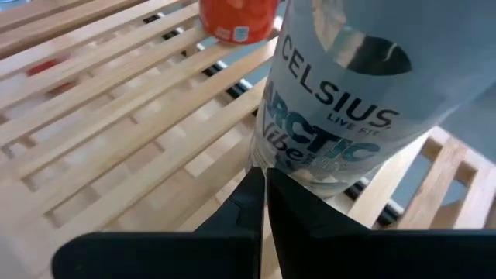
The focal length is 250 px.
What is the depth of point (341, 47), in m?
0.062
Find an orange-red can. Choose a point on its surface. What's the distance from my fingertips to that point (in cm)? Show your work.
Where the fingertips would meet: pixel (271, 179), depth ~ 10.9 cm
Orange-red can: pixel (236, 19), depth ~ 18.7 cm
Ahead = object depth - fingertip depth = 18.7 - 10.9 = 7.8 cm
Right of the fingertips ~ -1.8 cm
Down from the fingertips ~ -10.6 cm
Distance = sqrt(ahead**2 + right**2 + down**2) = sqrt(7.8**2 + (-1.8)**2 + (-10.6)**2) = 13.3 cm
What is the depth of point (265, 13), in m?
0.190
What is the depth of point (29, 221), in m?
0.133
